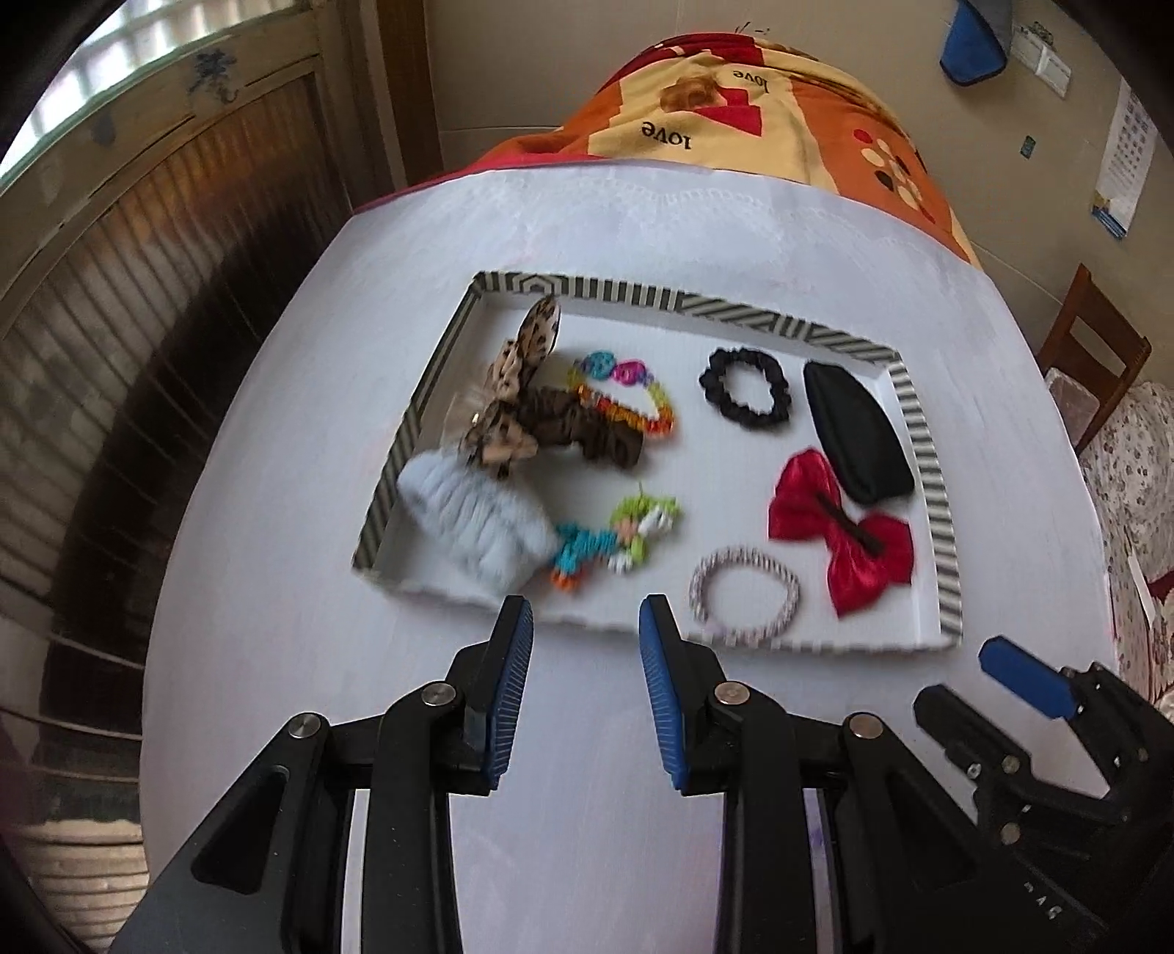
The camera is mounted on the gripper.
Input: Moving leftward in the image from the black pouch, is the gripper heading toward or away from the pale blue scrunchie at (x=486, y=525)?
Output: toward
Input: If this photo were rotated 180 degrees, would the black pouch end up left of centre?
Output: yes
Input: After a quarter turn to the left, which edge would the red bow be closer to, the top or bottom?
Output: top
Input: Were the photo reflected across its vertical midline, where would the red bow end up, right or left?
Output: left
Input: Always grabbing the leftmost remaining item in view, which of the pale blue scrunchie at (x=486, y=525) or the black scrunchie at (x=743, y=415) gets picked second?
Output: the black scrunchie
